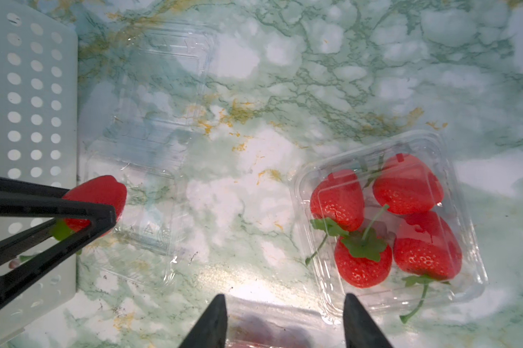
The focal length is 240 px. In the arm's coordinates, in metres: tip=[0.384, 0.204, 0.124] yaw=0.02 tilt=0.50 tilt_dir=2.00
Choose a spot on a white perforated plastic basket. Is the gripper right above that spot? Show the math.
White perforated plastic basket: pixel (15, 97)
Going straight down, the gripper lands at: (307, 233)
Offset right in the image ≈ -0.242 m
Offset up in the image ≈ 0.107 m
Image right, in the arm's axes = (cos(yaw), sin(yaw)) = (cos(0.02), sin(0.02)) = (1.000, 0.020)
Image up, in the arm's axes = (-sin(yaw), cos(yaw)) = (-0.020, 1.000)
Move = offset right × image right + offset up × image up = -0.242 × (1.000, 0.020) + 0.107 × (-0.020, 1.000) = (-0.244, 0.102) m
New position = tip + move = (0.384, 0.204) + (-0.244, 0.102) = (0.140, 0.306) m
Distance to move = √((-0.244)² + 0.102²) = 0.264 m
Lined up (within 0.02 m)? 0.264 ≥ 0.02, so no
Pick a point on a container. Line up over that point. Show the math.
Container: pixel (405, 178)
Going straight down, the gripper lands at: (307, 233)
Offset right in the image ≈ 0.066 m
Offset up in the image ≈ 0.046 m
Image right, in the arm's axes = (cos(yaw), sin(yaw)) = (cos(0.02), sin(0.02)) = (1.000, 0.020)
Image up, in the arm's axes = (-sin(yaw), cos(yaw)) = (-0.020, 1.000)
Move = offset right × image right + offset up × image up = 0.066 × (1.000, 0.020) + 0.046 × (-0.020, 1.000) = (0.065, 0.047) m
New position = tip + move = (0.384, 0.204) + (0.065, 0.047) = (0.449, 0.251) m
Distance to move = √(0.065² + 0.047²) = 0.080 m
Lined up before moving (within 0.02 m)? 0.080 ≥ 0.02, so no
